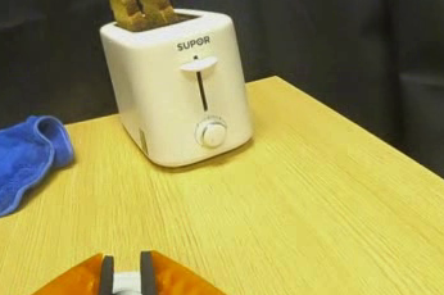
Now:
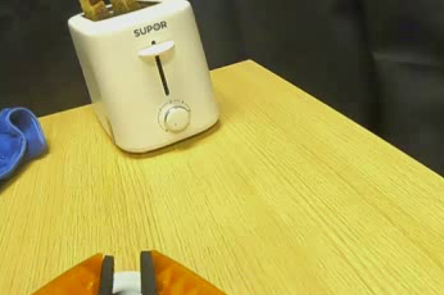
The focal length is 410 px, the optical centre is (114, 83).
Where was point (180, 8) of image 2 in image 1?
[222, 23]
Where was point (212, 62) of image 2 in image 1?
[246, 78]
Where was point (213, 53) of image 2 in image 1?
[247, 69]
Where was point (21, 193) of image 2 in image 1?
[49, 203]
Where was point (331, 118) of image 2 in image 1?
[364, 138]
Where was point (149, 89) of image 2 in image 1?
[187, 103]
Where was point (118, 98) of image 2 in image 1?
[154, 111]
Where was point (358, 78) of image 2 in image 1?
[385, 99]
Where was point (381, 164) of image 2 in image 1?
[415, 185]
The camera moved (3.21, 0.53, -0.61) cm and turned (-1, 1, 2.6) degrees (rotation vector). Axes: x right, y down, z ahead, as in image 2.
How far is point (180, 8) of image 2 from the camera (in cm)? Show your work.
Same point in image 1: (222, 23)
Lens distortion: too large to triangulate
Depth ≈ 40.6 cm
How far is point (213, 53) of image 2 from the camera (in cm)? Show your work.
Same point in image 1: (247, 69)
Lens distortion: too large to triangulate
Depth ≈ 69.7 cm
